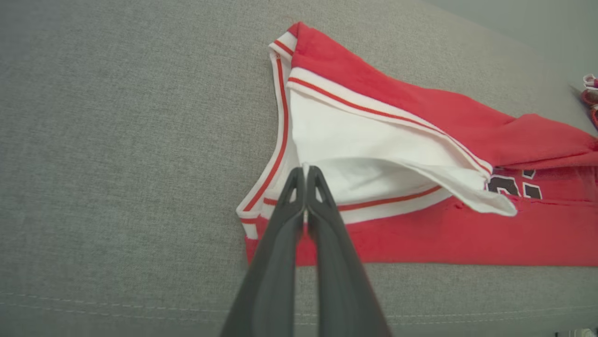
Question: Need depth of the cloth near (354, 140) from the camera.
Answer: Around 15.8 centimetres.

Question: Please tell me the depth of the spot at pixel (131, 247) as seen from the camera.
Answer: Around 13.3 centimetres.

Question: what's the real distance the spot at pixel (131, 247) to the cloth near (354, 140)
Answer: Around 15.6 centimetres.

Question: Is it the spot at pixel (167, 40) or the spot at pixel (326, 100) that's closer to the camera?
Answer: The spot at pixel (326, 100).

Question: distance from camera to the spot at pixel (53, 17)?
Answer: Around 17.4 centimetres.

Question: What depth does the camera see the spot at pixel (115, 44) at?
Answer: Around 17.5 centimetres.

